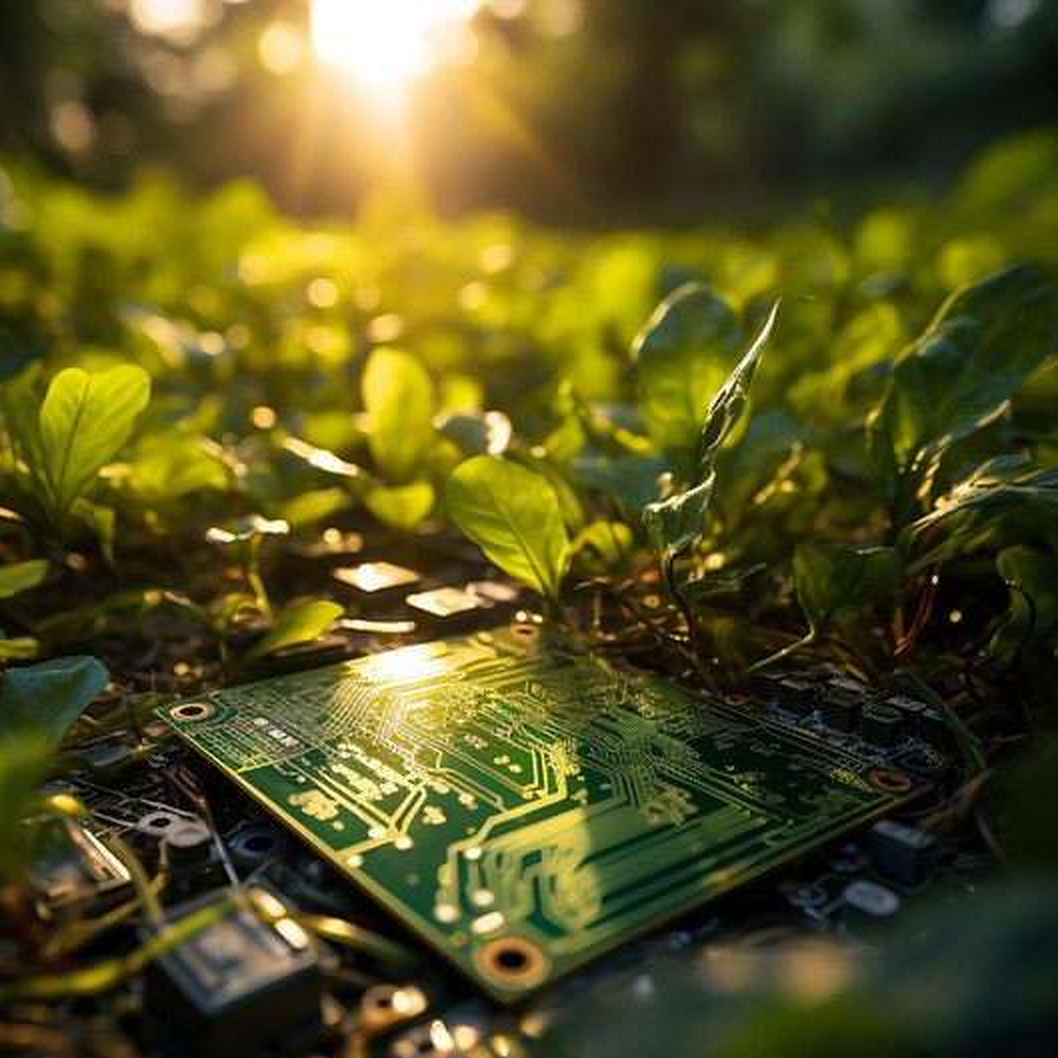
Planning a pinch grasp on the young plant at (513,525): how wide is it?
0.016 meters
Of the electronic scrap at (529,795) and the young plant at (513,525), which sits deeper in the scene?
the young plant
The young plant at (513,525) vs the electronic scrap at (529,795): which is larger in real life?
the electronic scrap
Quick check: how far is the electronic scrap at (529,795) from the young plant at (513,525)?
0.054 meters
